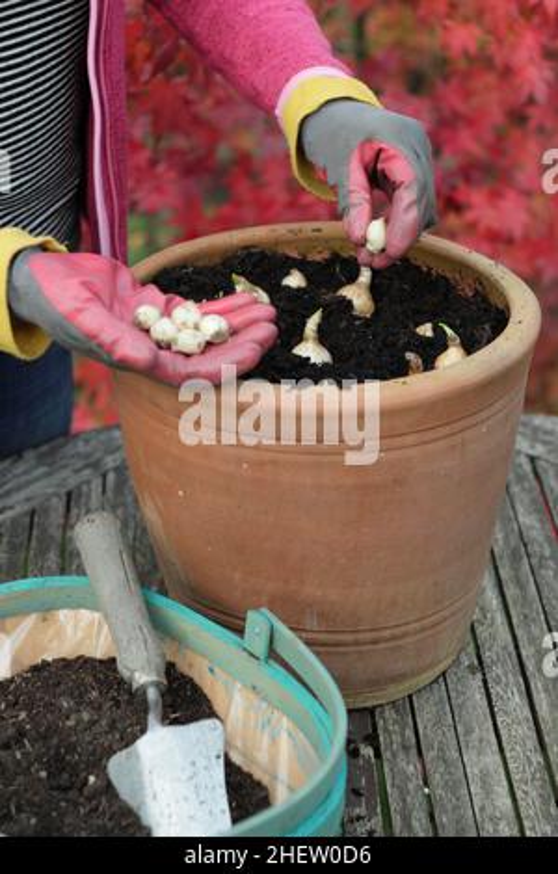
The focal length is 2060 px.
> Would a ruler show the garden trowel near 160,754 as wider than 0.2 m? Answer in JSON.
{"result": false}
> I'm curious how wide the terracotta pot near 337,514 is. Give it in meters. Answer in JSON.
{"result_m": 0.36}
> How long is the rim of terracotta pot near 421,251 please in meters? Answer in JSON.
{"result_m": 0.34}
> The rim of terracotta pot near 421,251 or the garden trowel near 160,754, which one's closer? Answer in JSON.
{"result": "garden trowel"}
